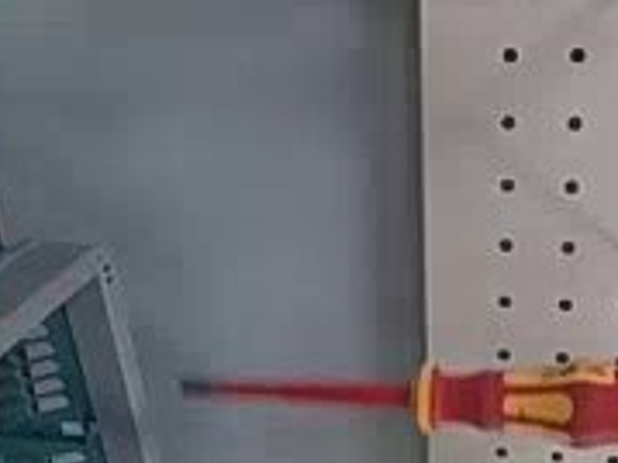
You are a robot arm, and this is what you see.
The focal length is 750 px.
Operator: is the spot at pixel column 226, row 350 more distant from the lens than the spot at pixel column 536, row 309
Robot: yep
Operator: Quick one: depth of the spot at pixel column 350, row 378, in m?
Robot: 0.429 metres from the camera.
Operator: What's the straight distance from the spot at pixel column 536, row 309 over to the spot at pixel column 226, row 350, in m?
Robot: Around 0.187 metres.
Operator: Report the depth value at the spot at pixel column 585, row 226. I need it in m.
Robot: I'd say 0.329 metres.
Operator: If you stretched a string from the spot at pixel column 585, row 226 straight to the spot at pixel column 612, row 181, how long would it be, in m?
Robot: Approximately 0.024 metres.
